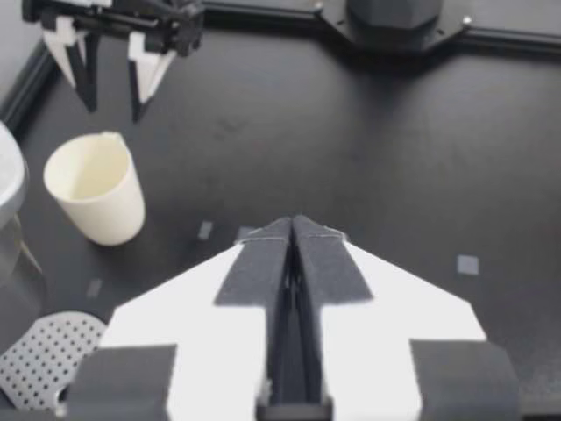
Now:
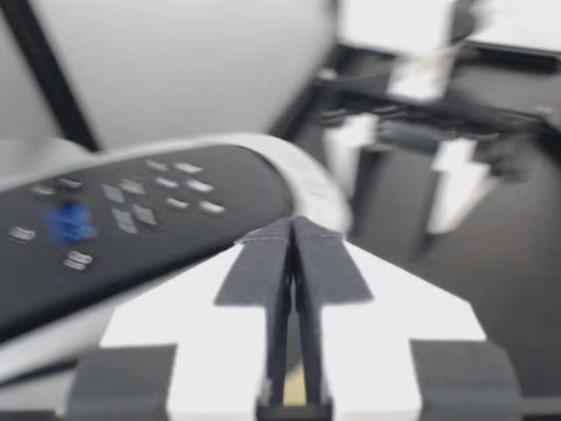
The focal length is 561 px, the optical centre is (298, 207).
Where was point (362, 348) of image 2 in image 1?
on the gripper
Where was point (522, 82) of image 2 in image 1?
out of view
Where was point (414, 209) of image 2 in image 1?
[193, 125]
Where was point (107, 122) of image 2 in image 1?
out of view
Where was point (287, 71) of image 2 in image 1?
out of view
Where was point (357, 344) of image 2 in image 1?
on the gripper
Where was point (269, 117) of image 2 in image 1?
[24, 45]
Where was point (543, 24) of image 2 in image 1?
out of view
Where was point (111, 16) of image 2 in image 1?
out of view
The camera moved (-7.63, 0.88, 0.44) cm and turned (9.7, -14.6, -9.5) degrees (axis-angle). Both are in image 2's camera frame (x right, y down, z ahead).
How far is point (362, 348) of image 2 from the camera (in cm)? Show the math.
Same point in image 1: it moves with the camera, so can't triangulate
Estimated depth ~ 6.1 cm
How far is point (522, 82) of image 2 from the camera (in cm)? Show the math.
Same point in image 1: out of view, so can't triangulate
Estimated depth ~ 72.8 cm
